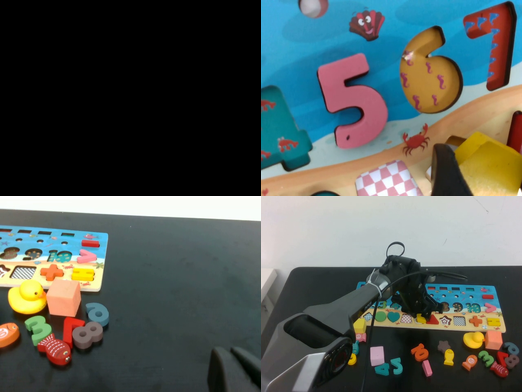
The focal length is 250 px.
Guess how far the bare black table at column 171, row 277 is from the lens. In inches, please.
around 14.3 inches
Looking at this photo, what's the depth of pixel column 254, row 335? In inches, please.
around 11.5 inches
How far does pixel column 212, row 316 lie from the point of view of this shot? In inches, please.
around 12.2 inches
Taking pixel column 113, row 352 as the closer one, how much farther is pixel column 123, row 257? In inches, please.
around 5.3 inches
Which object lies further away from the lens, pixel column 94, row 284 or pixel column 223, row 266?
pixel column 223, row 266
Is the camera more than 10 inches away from pixel column 67, row 241? (Y/N)
Y
Q: distance between the bare black table at column 171, row 277 and pixel column 67, row 241? In inches, please.
around 7.2 inches
